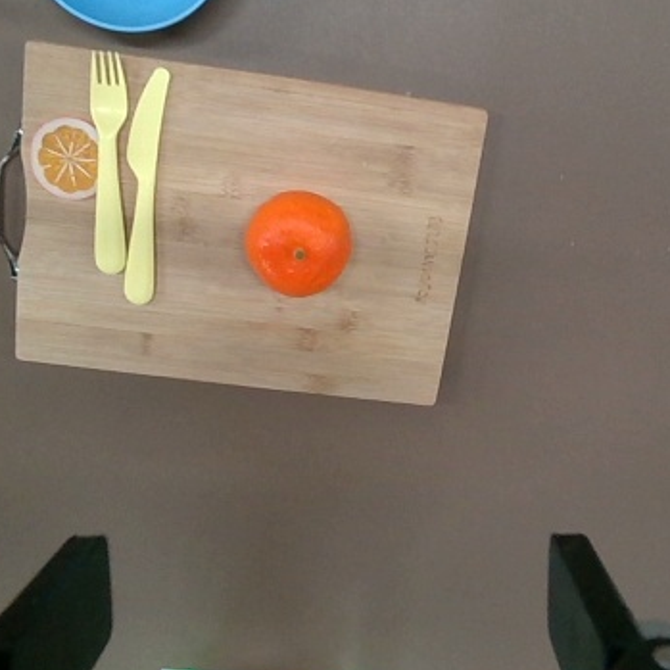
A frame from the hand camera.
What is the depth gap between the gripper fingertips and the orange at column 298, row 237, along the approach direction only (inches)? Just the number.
13.5
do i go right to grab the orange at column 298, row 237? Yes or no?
No.
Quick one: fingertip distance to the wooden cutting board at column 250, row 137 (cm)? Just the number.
41.3
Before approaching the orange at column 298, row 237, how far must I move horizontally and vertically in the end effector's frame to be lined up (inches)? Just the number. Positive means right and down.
(-1.7, -2.1)
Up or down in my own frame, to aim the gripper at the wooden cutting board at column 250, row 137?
up
